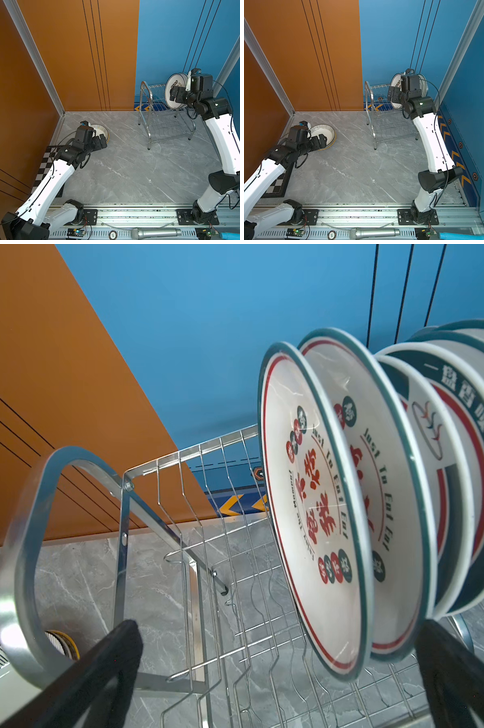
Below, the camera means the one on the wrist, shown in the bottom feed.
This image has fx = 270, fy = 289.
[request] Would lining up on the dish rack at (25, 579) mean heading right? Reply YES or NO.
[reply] NO
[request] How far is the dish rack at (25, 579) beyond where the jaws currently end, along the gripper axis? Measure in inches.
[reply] 1.6
